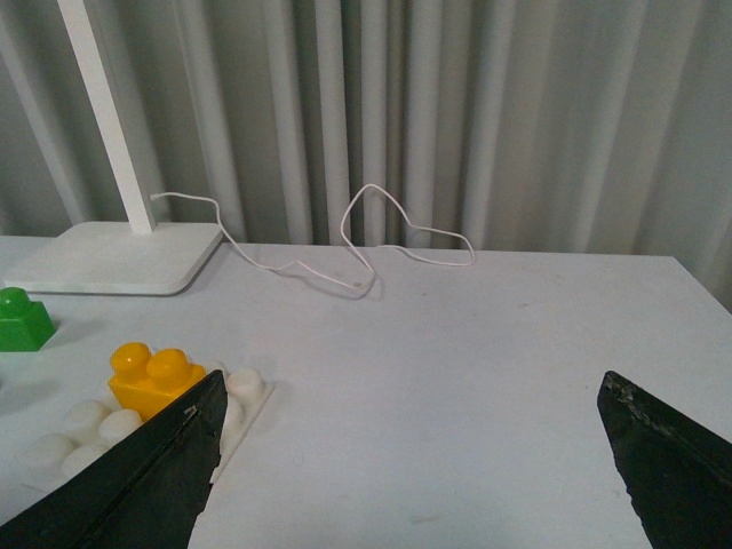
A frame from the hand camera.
How far back from the lens is pixel x=6, y=321? No need to be exact.
=> From where the picture was taken, pixel x=6, y=321 is about 41 cm away.
depth from camera for pixel x=407, y=143
No need to be exact.
=> The camera sees pixel x=407, y=143 at a depth of 55 cm.
Estimate how far pixel x=519, y=510 lies from pixel x=407, y=143 in the physical scene. No need to be exact.
=> The distance separating pixel x=407, y=143 and pixel x=519, y=510 is roughly 41 cm.
How far away does pixel x=4, y=421 sit from the point where this was shot? No need to be exact.
=> Pixel x=4, y=421 lies at roughly 35 cm from the camera.
